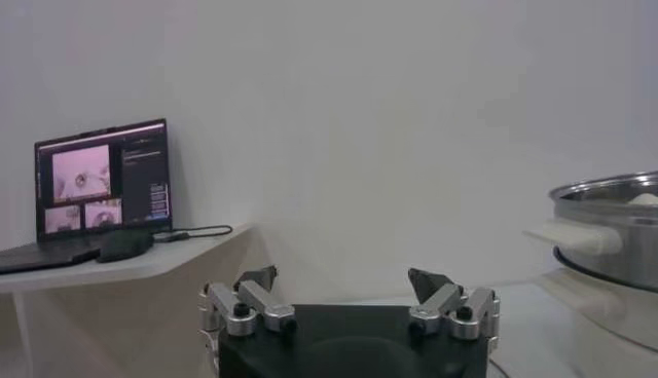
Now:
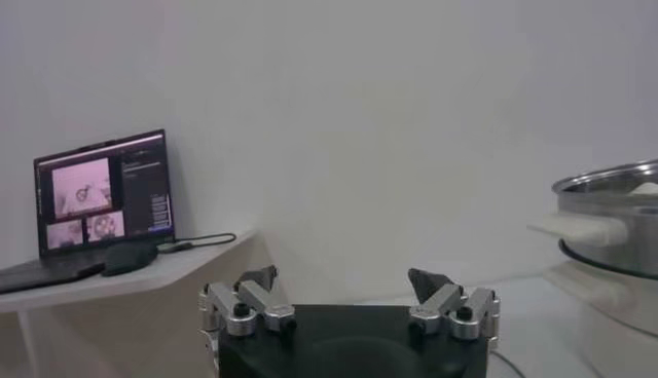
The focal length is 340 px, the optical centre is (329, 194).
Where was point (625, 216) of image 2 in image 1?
[620, 225]
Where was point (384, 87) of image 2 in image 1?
[387, 87]
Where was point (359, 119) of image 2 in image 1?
[361, 118]
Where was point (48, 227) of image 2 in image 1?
[46, 211]
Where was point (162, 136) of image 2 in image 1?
[164, 125]
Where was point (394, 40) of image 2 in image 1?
[400, 40]
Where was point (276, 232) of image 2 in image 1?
[273, 227]
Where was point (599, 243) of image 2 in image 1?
[593, 252]
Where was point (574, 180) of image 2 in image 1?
[572, 188]
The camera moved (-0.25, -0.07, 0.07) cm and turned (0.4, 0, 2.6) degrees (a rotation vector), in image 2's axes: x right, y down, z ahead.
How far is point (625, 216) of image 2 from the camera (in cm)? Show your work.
Same point in image 1: (620, 225)
Lens distortion: small
Corrected for the turn = (620, 225) rotated by (-0.4, 0, -2.6) degrees = (621, 214)
Parallax in x = 621 - 625 = -4 px, too small to triangulate
Estimated depth ≈ 29.2 cm
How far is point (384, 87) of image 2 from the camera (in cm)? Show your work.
Same point in image 1: (387, 87)
Lens distortion: small
Corrected for the turn = (387, 87) rotated by (-0.4, 0, -2.6) degrees = (382, 87)
Parallax in x = 382 - 384 = -2 px, too small to triangulate
Estimated depth ≈ 73.1 cm
